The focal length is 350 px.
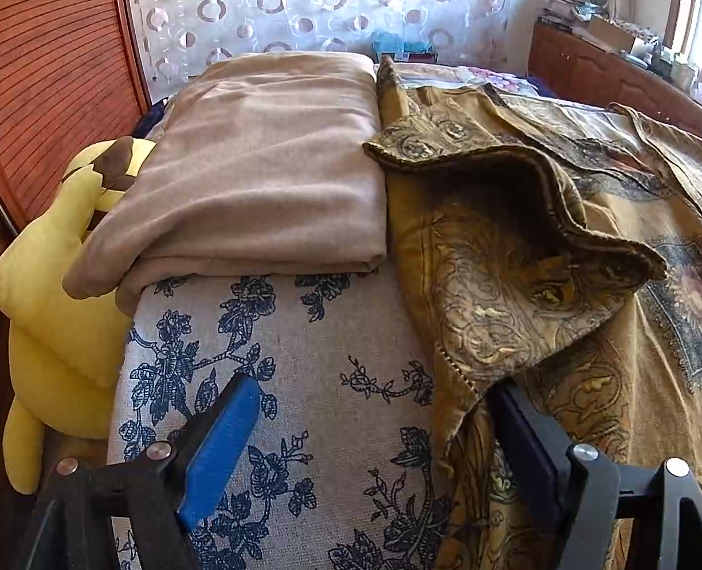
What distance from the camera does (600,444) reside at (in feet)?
0.265

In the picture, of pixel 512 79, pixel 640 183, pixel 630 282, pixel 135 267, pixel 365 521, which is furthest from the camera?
pixel 512 79

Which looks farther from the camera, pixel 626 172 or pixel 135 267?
pixel 626 172

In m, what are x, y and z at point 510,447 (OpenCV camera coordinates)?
(0.041, 0.043, 0.079)

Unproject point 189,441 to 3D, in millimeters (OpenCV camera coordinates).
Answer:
(-40, 38, 75)

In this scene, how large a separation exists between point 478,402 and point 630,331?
0.252 ft

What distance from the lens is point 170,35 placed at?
1310mm

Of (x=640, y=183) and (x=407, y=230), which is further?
(x=640, y=183)

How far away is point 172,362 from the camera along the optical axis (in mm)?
120

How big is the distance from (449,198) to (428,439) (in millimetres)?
99

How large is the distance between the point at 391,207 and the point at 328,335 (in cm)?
6.3

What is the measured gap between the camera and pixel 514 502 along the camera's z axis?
0.237 ft

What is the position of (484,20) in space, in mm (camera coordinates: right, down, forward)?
(711, -1474, 1453)

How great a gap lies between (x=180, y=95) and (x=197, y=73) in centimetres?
174.2

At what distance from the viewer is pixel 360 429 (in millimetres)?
105

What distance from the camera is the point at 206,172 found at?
152 mm

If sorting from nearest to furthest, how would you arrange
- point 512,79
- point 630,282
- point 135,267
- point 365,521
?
1. point 365,521
2. point 630,282
3. point 135,267
4. point 512,79

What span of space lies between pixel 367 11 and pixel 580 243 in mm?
1906

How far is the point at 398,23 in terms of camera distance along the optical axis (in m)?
1.484

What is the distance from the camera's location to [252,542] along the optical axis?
81 mm

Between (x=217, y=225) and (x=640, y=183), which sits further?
(x=640, y=183)

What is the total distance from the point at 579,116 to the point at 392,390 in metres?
0.333

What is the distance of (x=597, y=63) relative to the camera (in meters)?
1.152
